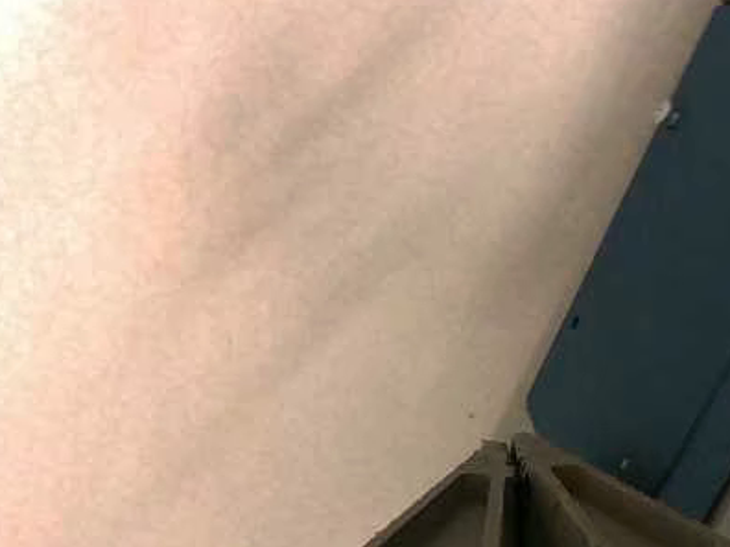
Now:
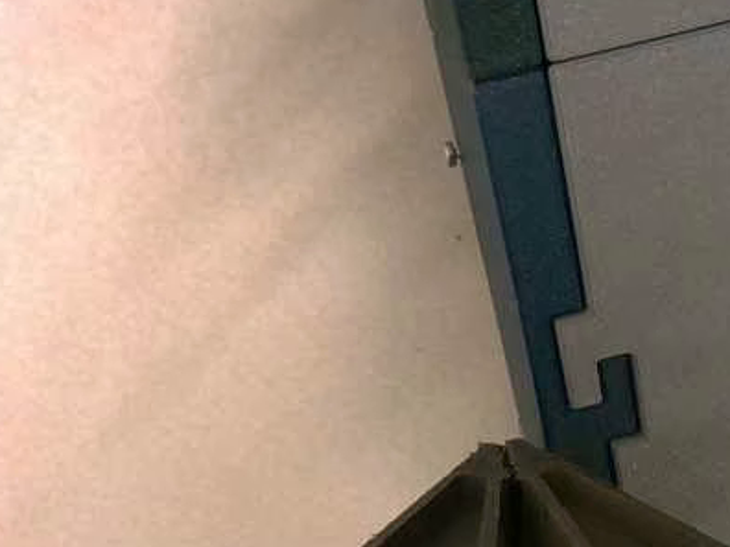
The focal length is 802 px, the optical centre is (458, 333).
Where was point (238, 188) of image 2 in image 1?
[309, 354]
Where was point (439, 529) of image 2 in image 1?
on the gripper
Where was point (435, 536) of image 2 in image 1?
on the gripper
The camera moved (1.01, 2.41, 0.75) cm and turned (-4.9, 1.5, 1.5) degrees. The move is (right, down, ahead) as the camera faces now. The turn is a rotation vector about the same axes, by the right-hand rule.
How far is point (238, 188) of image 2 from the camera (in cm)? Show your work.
Match in image 1: (309, 354)
Lens distortion: small
Corrected for the turn = (309, 354) rotated by (4.9, -1.5, -1.5) degrees = (287, 289)
Shift in y = 289 − 188 = 101 px
Pixels from centre = 289 − 333 = -44 px
Depth = (focal length × move down − pixels from centre × move ahead) / shift = (802 × 2.41 − (-44) × 0.75) / 101 = (1932.82 − (-33)) / 101 = 1965.82 / 101 = 19.5 cm
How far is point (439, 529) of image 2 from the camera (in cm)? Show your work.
Match in image 1: it moves with the camera, so can't triangulate
Depth ≈ 10.2 cm
